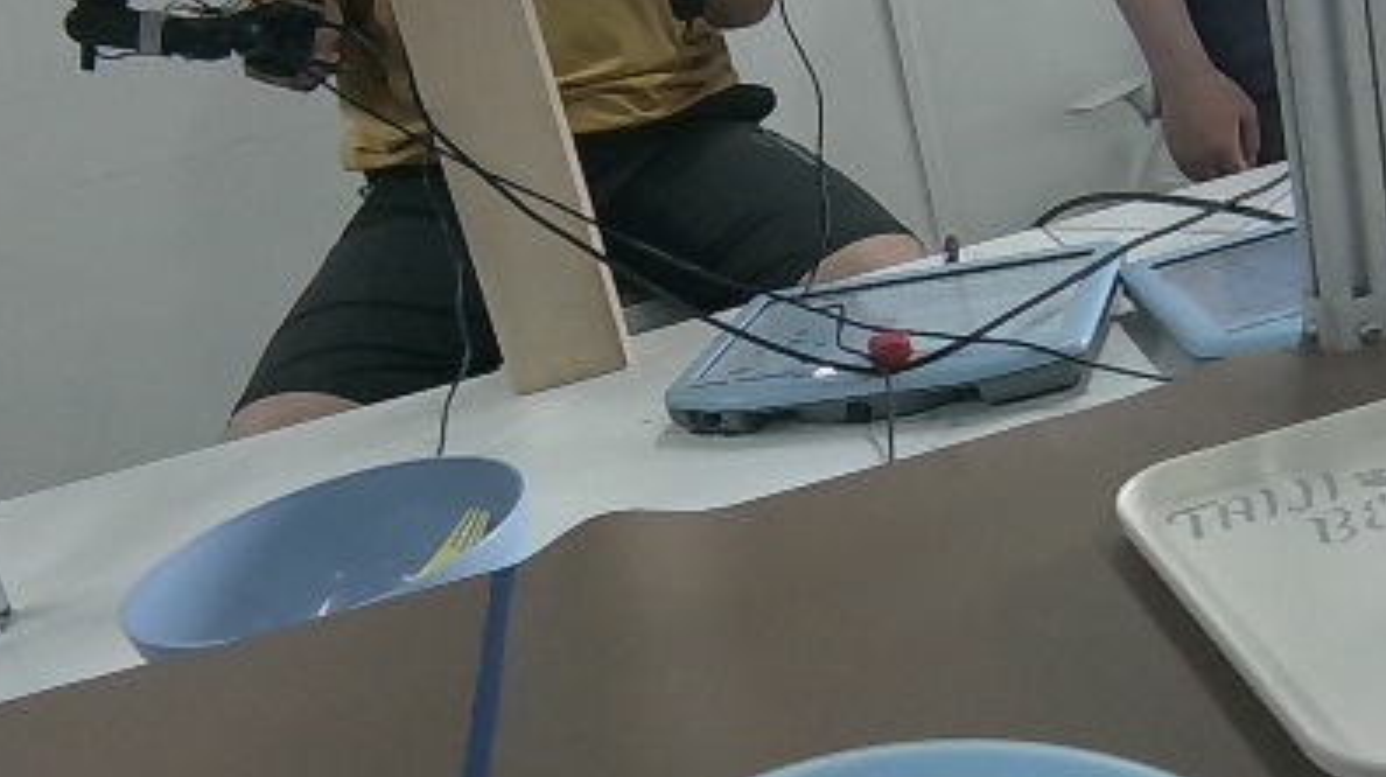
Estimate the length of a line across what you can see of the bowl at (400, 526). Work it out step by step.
Physical span ≈ 19.5 cm
Edges: (123, 606), (524, 492)
Span in pixels = sqrt((524 - 123)^2 + (606 - 492)^2) = 417 px
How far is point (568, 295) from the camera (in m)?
1.25
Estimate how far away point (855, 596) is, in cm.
59.5
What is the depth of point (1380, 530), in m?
0.55
